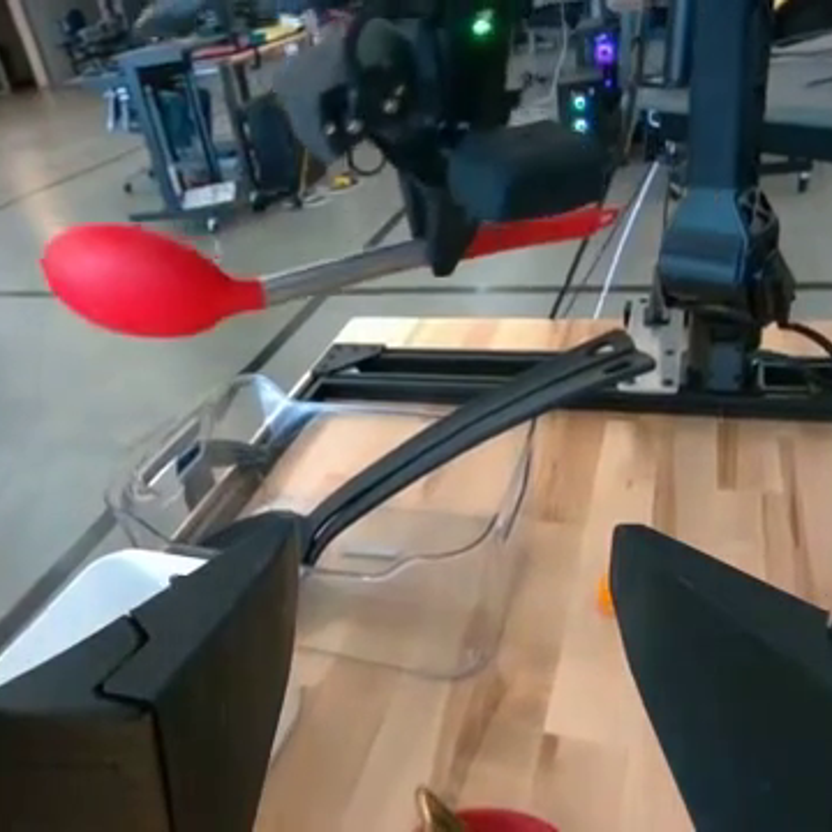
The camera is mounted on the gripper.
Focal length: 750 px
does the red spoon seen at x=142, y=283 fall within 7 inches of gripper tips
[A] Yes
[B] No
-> B
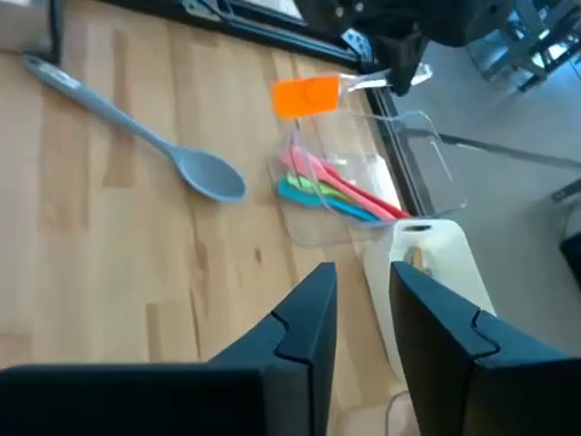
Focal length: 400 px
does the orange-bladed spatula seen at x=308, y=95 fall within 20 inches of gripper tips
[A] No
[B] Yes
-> B
